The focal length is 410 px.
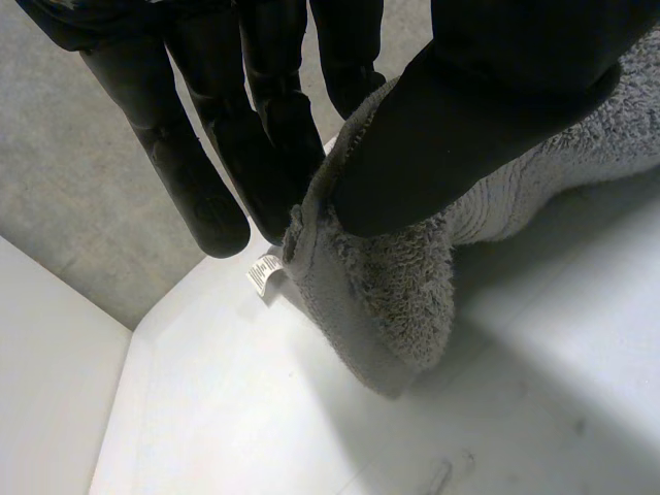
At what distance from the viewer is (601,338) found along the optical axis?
0.151 m

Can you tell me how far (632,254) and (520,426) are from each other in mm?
87

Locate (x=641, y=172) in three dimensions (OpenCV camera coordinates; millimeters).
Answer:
(150, -38, 194)

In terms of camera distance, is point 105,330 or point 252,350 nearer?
point 252,350

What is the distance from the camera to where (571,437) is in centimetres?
13.4

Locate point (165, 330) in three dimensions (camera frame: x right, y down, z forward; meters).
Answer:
(-0.216, 0.104, 0.527)

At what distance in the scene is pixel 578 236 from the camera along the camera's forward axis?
19.3cm

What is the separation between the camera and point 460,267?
233 millimetres

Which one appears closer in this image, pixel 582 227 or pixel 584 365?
pixel 584 365

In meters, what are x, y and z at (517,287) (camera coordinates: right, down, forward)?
(0.090, 0.018, 0.195)

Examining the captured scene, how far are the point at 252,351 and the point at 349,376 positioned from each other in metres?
0.125

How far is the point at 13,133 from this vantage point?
547 mm

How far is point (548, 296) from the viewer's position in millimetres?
180

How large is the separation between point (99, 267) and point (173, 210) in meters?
0.144

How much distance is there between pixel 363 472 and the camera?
0.178 meters

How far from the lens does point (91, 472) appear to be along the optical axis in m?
0.372

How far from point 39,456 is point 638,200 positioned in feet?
1.554

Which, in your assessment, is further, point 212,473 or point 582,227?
point 212,473

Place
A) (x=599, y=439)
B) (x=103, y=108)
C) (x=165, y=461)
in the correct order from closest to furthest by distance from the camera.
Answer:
(x=599, y=439) → (x=165, y=461) → (x=103, y=108)

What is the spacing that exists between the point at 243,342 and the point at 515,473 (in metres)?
0.255

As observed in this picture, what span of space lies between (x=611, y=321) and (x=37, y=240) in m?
0.695

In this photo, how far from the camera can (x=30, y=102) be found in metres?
0.544

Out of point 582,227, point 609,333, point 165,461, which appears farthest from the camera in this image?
point 165,461
